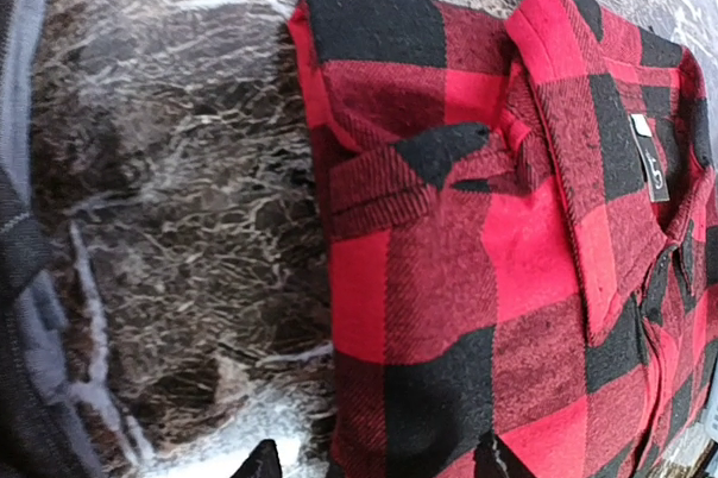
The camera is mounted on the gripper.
<question>If I want to set a napkin beside the white tag at (640,123) on the side away from the flannel at (518,295), which side of the white tag at (640,123) is that in the image, right or left?</question>
<answer>right</answer>
<question>In the camera view, does sliding the flannel at (518,295) toward the white tag at (640,123) mean moving it right or left?</question>
<answer>right</answer>
